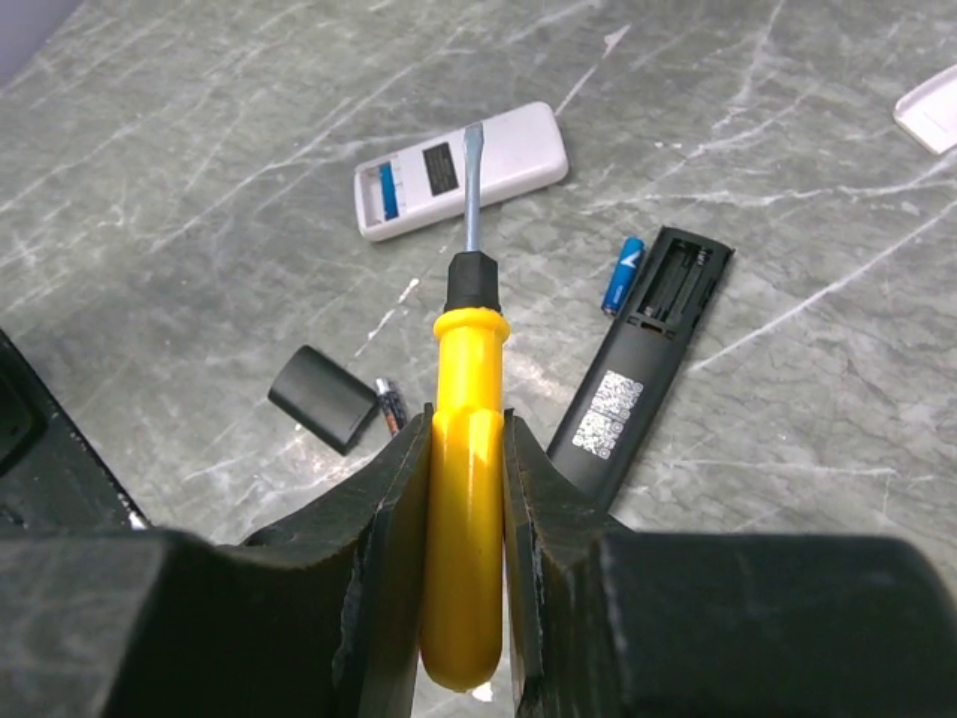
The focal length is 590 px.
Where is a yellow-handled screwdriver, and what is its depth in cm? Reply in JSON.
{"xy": [459, 636], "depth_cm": 10.9}
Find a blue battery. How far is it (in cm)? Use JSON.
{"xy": [630, 261], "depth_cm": 31.2}
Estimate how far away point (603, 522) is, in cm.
8.3
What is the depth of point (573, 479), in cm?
27.7
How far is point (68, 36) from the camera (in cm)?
55.3
